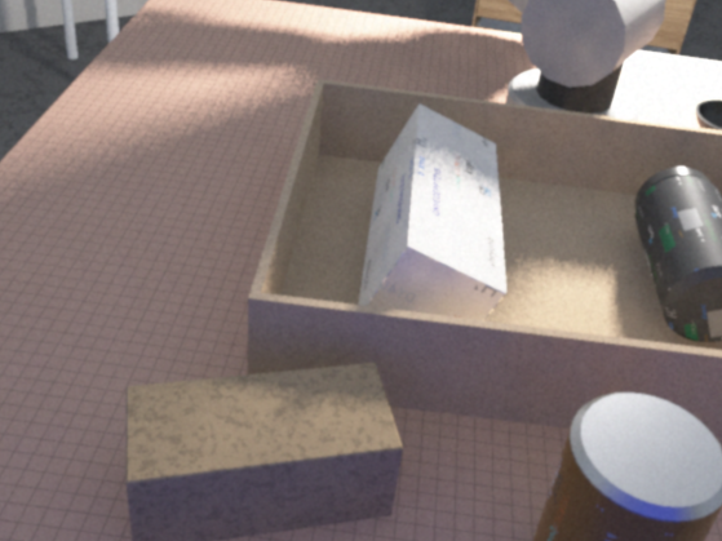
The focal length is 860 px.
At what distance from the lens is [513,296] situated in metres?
0.641

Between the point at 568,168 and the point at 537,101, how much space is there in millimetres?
106

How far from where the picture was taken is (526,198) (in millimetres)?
752

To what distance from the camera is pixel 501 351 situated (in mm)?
511

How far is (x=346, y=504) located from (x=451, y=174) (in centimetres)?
25.7

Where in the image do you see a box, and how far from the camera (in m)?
(258,455), 0.437 m

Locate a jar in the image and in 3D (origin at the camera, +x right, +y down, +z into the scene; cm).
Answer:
(696, 257), at (23.4, -0.9, 58.9)

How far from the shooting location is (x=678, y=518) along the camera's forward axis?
36.6 centimetres

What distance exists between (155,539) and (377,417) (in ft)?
0.421

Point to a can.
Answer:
[627,508]

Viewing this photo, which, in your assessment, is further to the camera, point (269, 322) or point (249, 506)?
point (269, 322)

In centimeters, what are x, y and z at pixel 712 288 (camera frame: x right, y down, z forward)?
(24.1, 1.3, 58.1)

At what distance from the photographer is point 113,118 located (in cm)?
80.4

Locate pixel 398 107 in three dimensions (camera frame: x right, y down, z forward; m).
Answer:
(0.033, -0.142, 0.742)

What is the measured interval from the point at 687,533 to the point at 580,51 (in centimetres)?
51.0

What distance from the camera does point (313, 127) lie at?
2.275 feet

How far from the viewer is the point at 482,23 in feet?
7.994

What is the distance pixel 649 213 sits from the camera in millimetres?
662
